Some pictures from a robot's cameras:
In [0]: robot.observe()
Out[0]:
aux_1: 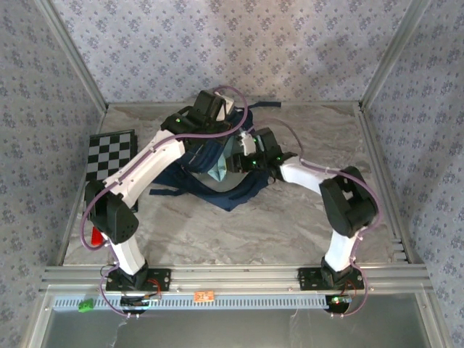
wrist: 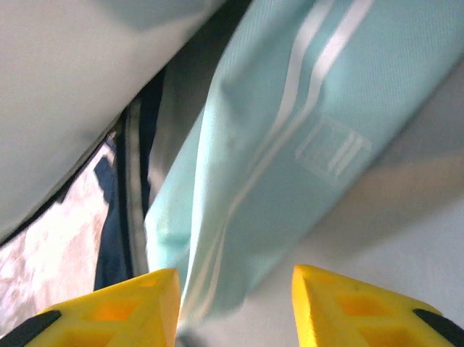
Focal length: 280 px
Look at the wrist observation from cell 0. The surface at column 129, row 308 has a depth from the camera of 7.0 centimetres.
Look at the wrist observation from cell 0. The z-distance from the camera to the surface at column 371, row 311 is 7.1 centimetres.
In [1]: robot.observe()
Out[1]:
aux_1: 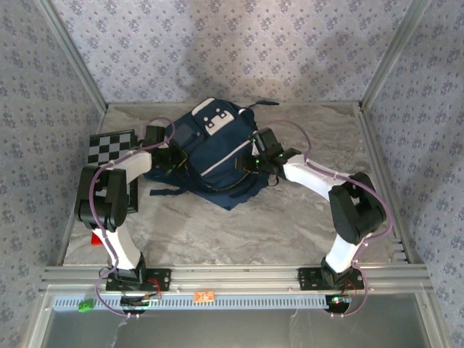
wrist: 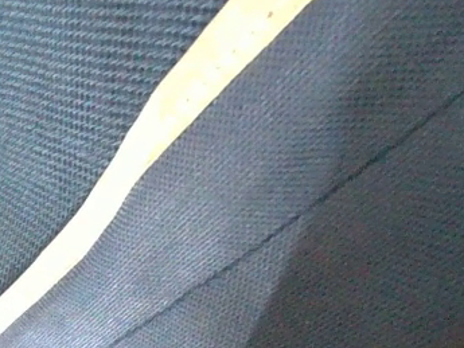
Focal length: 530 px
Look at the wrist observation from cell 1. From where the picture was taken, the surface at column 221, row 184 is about 9.0 centimetres away.
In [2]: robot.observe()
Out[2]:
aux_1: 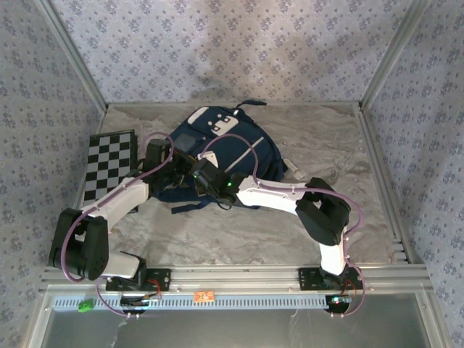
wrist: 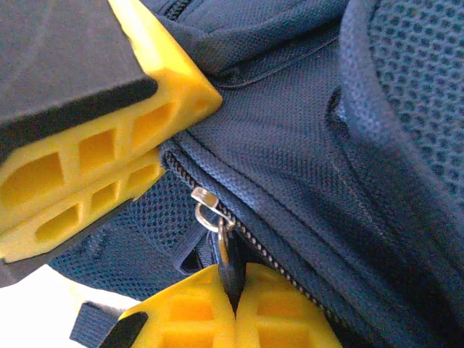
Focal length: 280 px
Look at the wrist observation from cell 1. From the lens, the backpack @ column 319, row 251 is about 8.1 centimetres away.
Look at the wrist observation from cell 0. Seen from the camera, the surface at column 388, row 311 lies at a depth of 6.3 centimetres.
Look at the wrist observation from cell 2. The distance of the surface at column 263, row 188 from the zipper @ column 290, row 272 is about 2.2 centimetres.
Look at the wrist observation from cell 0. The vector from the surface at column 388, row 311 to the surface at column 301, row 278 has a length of 2.3 centimetres.
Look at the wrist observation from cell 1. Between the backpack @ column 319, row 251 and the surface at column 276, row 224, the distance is 0.8 centimetres.
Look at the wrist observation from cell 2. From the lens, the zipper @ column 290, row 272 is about 6.9 centimetres away.
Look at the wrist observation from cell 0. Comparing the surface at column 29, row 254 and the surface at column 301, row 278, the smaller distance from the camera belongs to the surface at column 301, row 278.
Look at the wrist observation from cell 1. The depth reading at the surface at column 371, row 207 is 7.6 centimetres.
